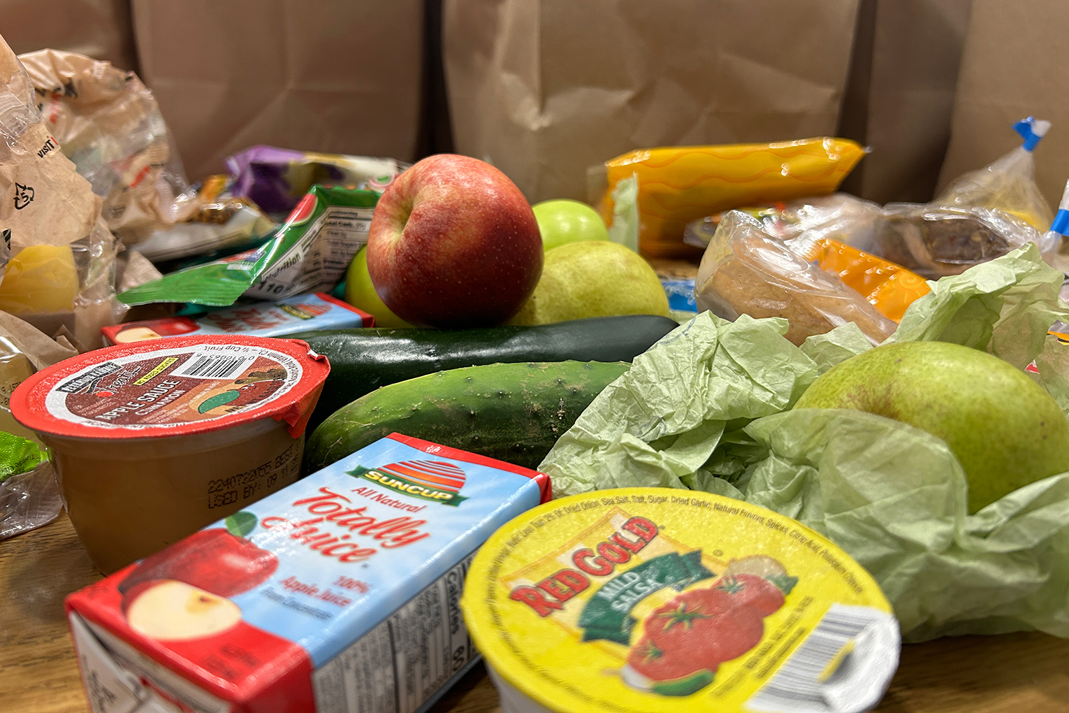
What's the 3D distance the green snack wrapper at pixel x=277, y=258 to the orange snack package at pixel x=723, y=182?
[1] 266 mm
[2] 186 mm
Answer:
1
From where the camera sits, does the orange snack package at pixel x=723, y=182 lie nearer than the green snack wrapper at pixel x=277, y=258?
[1] No
[2] Yes
Answer:
1
Using depth, how far is the clear plastic wrapper at pixel x=778, y=286 from the applesauce cup at pixel x=171, y=433?
[1] 151 mm
[2] 224 mm
Answer:
2
Find the depth of the plastic lid on applesauce cup at pixel x=173, y=388.
[1] 246 mm
[2] 434 mm
[3] 140 mm
Answer:
1
I'm wondering how far the plastic lid on applesauce cup at pixel x=173, y=388 is from the dark green zucchini at pixel x=469, y=349.
[1] 108 mm
[2] 648 mm
[3] 196 mm
[4] 357 mm
Answer:
1
How far would I have to move to get from the point at x=117, y=528 to the point at x=742, y=550 in a straight line?
[1] 159 mm
[2] 93 mm
Answer:
1
